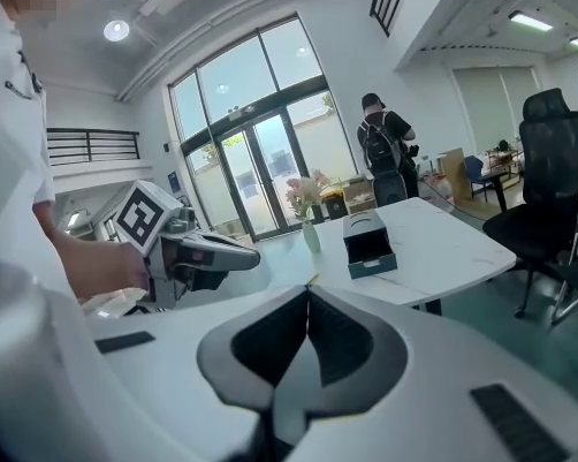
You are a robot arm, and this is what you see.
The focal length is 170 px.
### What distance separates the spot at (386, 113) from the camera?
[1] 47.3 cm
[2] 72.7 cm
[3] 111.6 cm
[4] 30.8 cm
[3]

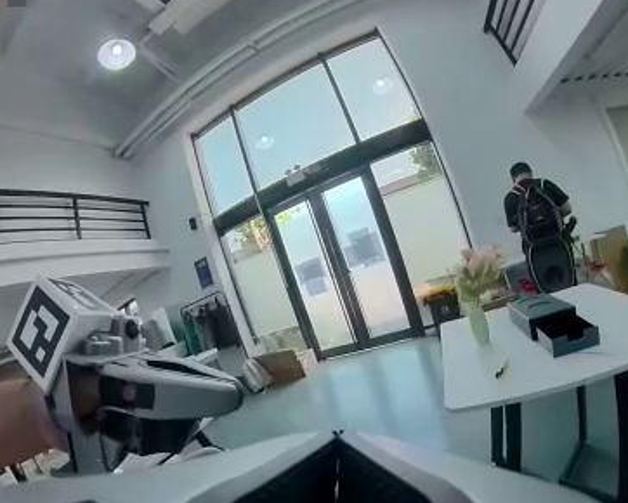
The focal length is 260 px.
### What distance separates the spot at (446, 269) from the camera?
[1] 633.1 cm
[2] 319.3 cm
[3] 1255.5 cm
[2]

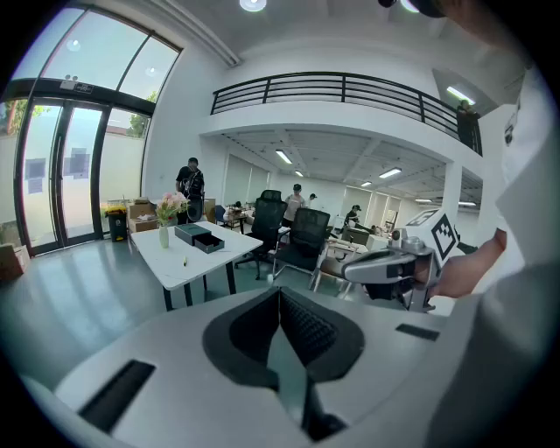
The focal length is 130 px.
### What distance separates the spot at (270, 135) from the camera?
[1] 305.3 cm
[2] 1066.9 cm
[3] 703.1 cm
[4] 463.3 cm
[1]

